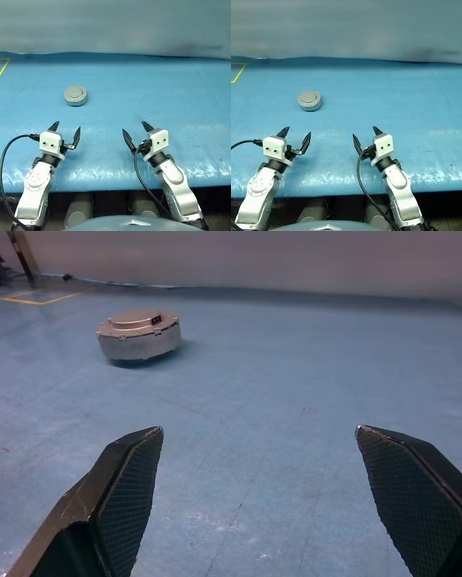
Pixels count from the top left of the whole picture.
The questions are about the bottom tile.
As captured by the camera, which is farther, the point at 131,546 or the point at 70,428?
the point at 70,428

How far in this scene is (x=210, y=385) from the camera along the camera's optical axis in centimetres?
27.9

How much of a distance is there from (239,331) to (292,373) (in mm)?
148

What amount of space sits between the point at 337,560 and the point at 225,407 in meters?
0.143

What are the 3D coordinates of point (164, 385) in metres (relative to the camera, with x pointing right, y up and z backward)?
(-0.063, 0.018, -0.284)

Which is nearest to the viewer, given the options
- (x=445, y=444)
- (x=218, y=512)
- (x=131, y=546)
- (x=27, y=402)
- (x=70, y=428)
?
(x=131, y=546)

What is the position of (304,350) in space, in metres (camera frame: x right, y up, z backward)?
(0.091, 0.064, -0.340)

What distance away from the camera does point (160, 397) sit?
0.867 ft

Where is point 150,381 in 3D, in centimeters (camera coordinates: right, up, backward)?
(-7.9, 2.3, -29.3)

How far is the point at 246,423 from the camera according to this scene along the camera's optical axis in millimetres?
224

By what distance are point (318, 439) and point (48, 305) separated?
2.131ft

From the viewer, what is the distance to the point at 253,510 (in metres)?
0.159

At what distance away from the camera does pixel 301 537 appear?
0.143m

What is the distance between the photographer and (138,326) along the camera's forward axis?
1.038ft

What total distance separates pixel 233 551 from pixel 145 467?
0.081 meters

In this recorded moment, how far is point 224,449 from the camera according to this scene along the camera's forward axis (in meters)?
0.201

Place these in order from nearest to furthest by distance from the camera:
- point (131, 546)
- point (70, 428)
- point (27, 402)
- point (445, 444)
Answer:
point (131, 546)
point (445, 444)
point (70, 428)
point (27, 402)

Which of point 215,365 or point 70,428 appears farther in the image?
point 215,365

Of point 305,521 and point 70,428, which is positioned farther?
point 70,428

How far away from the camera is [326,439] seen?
204 millimetres

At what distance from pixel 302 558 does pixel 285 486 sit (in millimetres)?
43

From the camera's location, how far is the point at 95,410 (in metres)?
0.251

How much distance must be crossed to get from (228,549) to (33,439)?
178mm
